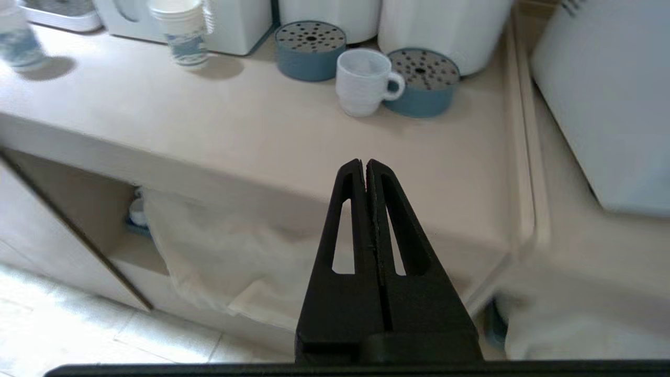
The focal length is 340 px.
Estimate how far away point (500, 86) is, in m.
0.576
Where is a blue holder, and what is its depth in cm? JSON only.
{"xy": [310, 41], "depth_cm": 55.8}
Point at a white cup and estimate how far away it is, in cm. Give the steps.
Location: (366, 74)
Endpoints: (337, 95), (391, 63)
Apparent size = √((391 - 337)² + (95 - 63)²) = 63 px
Physical size ≈ 8.5 cm
Distance = focal length × physical size / apparent size = 340 × 8.5 / 63 = 45.9 cm
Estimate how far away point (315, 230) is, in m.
0.464
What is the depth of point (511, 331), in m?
0.693
